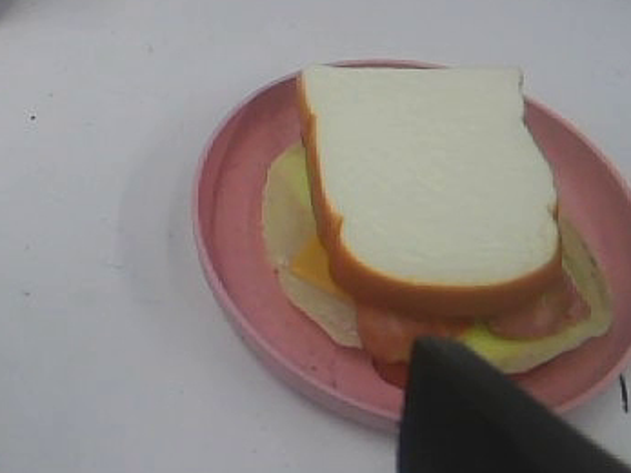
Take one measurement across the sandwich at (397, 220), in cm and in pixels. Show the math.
Physical size ≈ 12.8 cm
Endpoints: (264, 230), (556, 209)
Size in pixels = √((556 - 264)² + (230 - 209)²) = 293 px
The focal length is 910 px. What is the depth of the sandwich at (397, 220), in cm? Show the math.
Distance = focal length · physical size / size in pixels = 910 · 12.8 / 293 = 39.8 cm
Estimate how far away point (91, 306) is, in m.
0.419
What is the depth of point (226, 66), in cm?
52.7
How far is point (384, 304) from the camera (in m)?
0.380
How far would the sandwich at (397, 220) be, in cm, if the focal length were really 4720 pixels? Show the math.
Distance = focal length · physical size / size in pixels = 4720 · 12.8 / 293 = 206.2 cm
